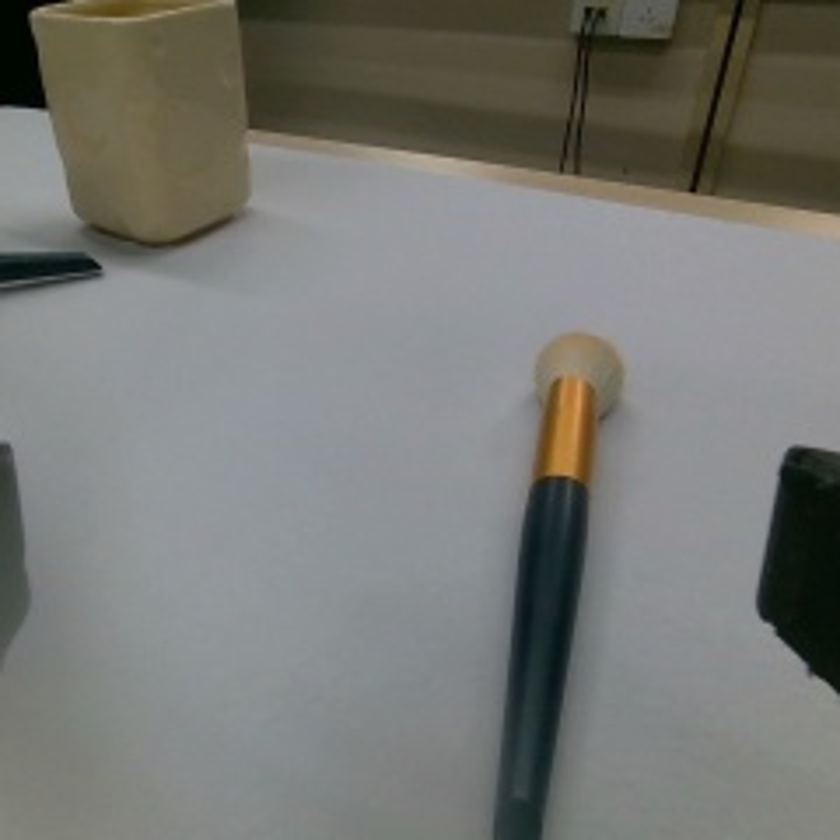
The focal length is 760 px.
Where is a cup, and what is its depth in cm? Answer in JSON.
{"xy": [138, 57], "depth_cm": 33.9}
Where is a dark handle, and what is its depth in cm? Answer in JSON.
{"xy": [551, 551], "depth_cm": 19.2}
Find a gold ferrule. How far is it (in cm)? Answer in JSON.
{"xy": [565, 432], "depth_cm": 22.6}
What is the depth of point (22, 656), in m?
0.189
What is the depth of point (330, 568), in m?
0.209
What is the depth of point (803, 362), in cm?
28.6
